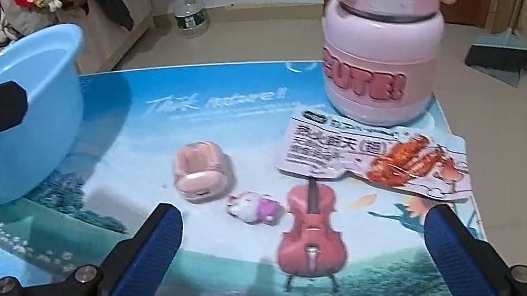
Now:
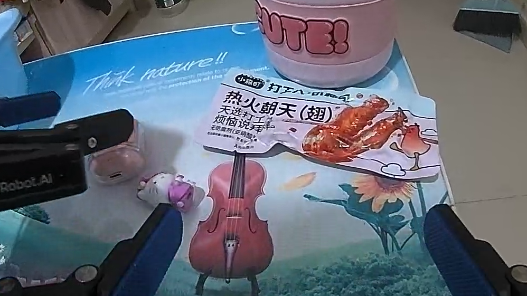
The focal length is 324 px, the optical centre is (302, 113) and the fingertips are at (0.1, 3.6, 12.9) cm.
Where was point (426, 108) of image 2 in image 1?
[458, 145]
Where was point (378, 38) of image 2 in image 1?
[424, 88]
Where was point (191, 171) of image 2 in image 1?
[271, 191]
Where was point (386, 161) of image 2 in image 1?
[430, 186]
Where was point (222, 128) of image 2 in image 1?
[297, 156]
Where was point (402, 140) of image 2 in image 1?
[442, 170]
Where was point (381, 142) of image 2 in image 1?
[426, 171]
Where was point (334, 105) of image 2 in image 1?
[387, 141]
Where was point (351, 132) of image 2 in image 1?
[402, 163]
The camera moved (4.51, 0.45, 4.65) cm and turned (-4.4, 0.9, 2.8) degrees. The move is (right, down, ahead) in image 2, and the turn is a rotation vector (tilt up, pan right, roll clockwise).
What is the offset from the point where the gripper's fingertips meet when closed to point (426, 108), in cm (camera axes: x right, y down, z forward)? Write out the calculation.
Same point in image 1: (458, 145)
Lens distortion: too large to triangulate
Depth by eye ≈ 21.1 cm
Right of the camera ≈ 8.5 cm
Down from the camera ≈ -0.4 cm
From the fingertips = (right, down, depth) − fingertips = (8.5, -0.4, 21.1) − (0.1, 3.6, 12.9) = (8.4, -4.0, 8.2) cm
Between the fingers? no
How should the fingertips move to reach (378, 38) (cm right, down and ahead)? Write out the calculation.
Same point in image 1: (424, 88)
Lens distortion: too large to triangulate
Depth by eye ≈ 20.7 cm
Right of the camera ≈ 5.0 cm
Down from the camera ≈ -5.0 cm
From the fingertips = (right, down, depth) − fingertips = (5.0, -5.0, 20.7) − (0.1, 3.6, 12.9) = (4.9, -8.6, 7.8) cm
Between the fingers? no
